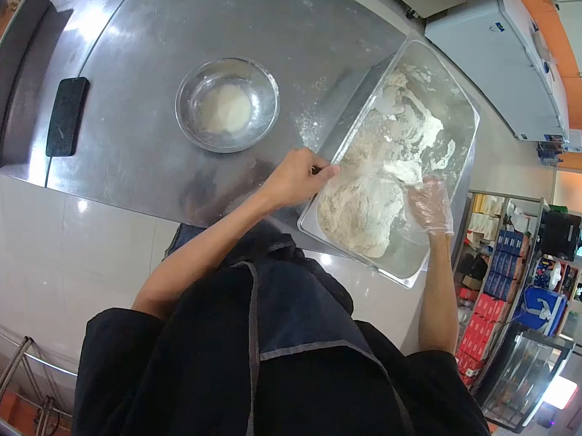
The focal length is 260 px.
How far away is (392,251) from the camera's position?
1.977 feet

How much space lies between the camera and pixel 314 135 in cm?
53.9

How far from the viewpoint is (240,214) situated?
34.8 cm

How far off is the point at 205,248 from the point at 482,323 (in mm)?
2093

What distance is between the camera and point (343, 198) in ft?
1.846

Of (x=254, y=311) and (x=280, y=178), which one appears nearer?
(x=254, y=311)

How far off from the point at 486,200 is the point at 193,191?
2.182m

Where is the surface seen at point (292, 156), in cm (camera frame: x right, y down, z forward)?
(0.1, -9.2, 37.3)

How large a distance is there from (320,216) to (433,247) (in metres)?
0.232

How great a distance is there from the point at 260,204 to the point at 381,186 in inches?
15.10

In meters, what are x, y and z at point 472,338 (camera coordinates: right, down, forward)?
(1.430, 0.974, 1.499)

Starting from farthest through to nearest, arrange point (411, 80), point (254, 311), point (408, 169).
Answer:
point (411, 80) > point (408, 169) > point (254, 311)

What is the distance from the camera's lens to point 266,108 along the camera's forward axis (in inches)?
18.40

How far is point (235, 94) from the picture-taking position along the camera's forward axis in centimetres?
46.1

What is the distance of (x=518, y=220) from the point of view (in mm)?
1548

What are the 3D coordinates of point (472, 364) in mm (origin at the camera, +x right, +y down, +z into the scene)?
(1432, 1187, 1416)

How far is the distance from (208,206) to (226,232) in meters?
0.172

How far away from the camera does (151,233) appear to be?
1.112m

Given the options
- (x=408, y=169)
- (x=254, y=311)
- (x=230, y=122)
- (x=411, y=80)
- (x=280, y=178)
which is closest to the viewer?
(x=254, y=311)

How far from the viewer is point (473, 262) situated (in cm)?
192.6

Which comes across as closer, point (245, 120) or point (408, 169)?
point (408, 169)

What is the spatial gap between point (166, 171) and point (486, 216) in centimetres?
230.0
